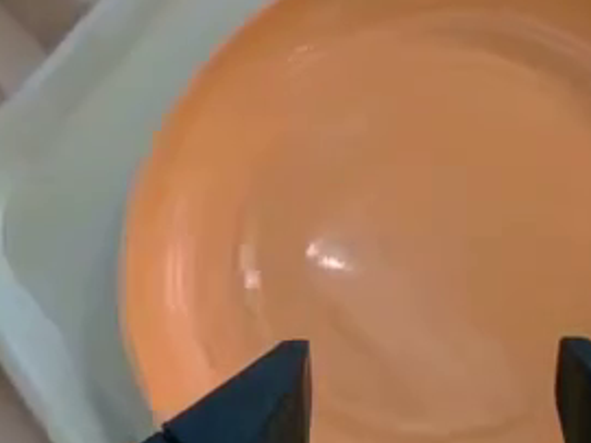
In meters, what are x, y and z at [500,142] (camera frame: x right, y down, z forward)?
(0.087, -0.033, 0.291)

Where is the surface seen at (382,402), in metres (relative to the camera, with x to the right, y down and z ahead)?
(0.034, 0.070, 0.270)

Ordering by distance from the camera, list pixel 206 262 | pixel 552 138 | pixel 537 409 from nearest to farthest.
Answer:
1. pixel 537 409
2. pixel 552 138
3. pixel 206 262

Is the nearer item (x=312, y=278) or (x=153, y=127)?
(x=312, y=278)

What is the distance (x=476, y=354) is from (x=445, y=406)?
0.075 feet

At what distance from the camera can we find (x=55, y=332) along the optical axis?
0.353 metres

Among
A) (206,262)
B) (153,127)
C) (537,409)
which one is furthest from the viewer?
(153,127)

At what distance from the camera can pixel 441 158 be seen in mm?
300

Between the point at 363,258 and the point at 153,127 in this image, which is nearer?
the point at 363,258

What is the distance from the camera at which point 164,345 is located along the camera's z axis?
0.972 feet

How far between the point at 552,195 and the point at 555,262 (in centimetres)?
2.8

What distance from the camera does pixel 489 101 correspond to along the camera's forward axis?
0.300 metres

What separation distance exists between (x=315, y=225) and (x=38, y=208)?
0.532ft

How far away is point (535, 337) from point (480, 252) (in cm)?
4.1

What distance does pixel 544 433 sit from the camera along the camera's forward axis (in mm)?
242

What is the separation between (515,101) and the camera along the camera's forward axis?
0.295 meters

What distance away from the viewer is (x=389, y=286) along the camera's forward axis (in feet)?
0.944

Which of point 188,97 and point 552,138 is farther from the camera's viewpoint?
point 188,97

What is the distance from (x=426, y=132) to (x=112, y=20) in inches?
7.64

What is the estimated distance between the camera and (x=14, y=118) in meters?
0.397

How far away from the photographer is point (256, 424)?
7.5 centimetres

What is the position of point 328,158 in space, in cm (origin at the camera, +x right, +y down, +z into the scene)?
(1.6, -2.8, 32.1)
